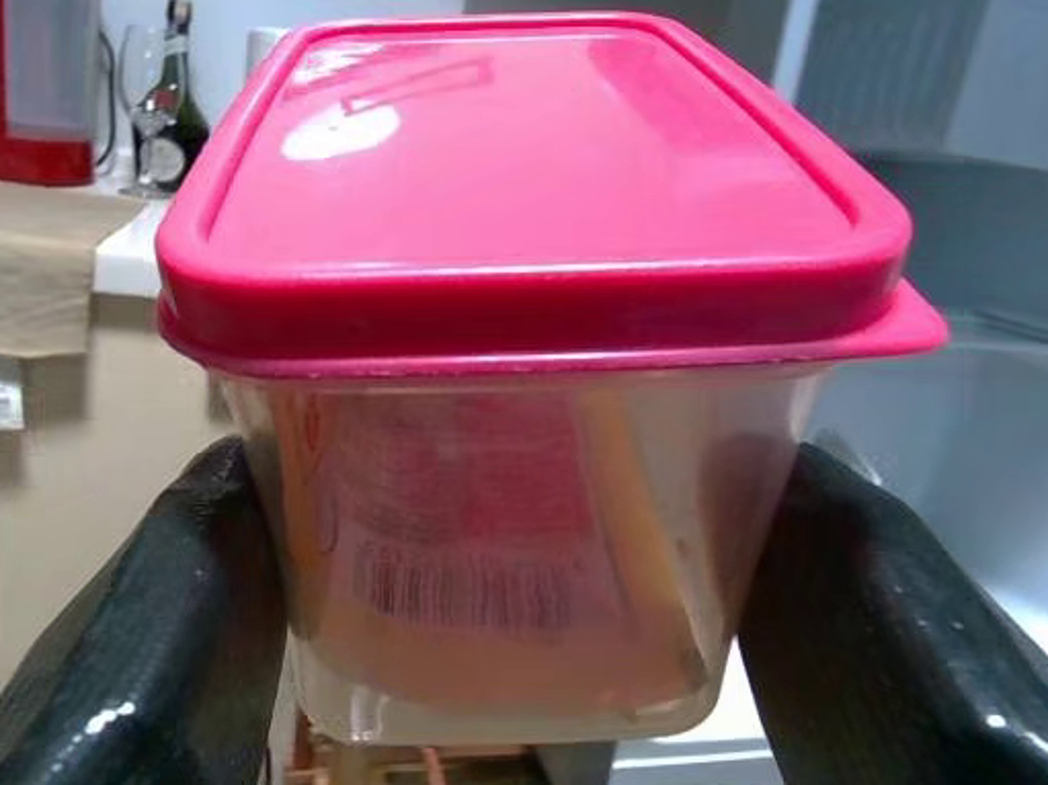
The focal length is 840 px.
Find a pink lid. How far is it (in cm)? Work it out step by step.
Location: (491, 193)
Opposite edges: (173, 205), (876, 182)
Apparent size = sqrt((876 - 173)^2 + (205 - 182)^2) = 703 px
True size ≈ 6.3 cm
Distance from the camera = focal length * true size / apparent size = 840 * 6.3 / 703 = 7.5 cm
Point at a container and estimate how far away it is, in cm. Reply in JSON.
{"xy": [517, 279], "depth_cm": 6.2}
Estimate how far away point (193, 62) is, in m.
1.105
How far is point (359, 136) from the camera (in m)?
0.093
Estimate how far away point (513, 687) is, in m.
0.098
